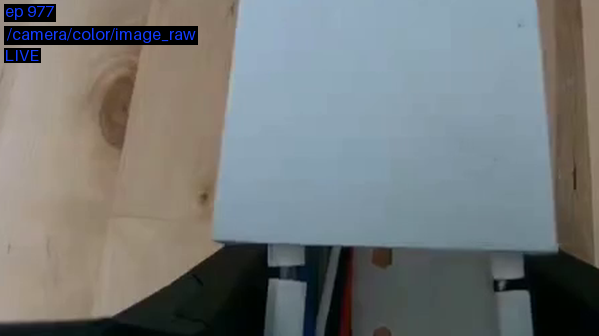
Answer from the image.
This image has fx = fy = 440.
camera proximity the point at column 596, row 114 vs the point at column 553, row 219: the point at column 553, row 219
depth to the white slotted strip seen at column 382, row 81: 7.4 centimetres
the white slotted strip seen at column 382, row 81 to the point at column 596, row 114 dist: 5.8 centimetres
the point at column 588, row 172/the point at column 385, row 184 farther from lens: the point at column 588, row 172
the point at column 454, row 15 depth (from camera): 7.4 centimetres
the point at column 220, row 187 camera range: 7.6 centimetres
